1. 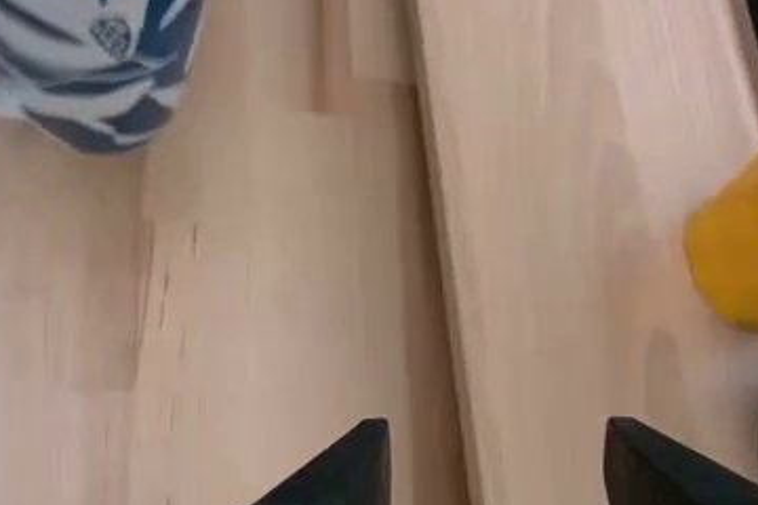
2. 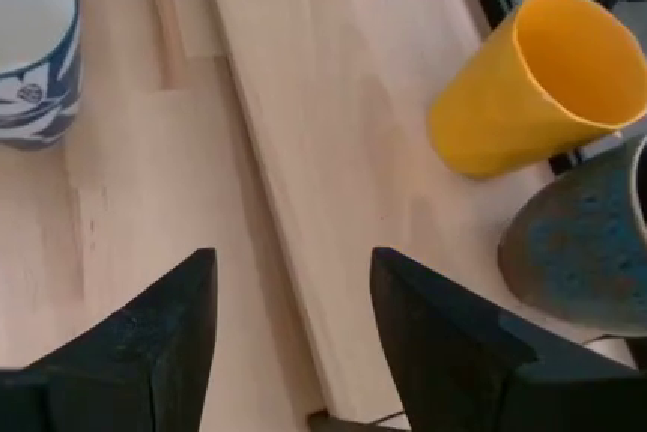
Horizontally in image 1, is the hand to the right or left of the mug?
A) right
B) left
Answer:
A
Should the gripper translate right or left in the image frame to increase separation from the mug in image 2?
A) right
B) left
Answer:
B
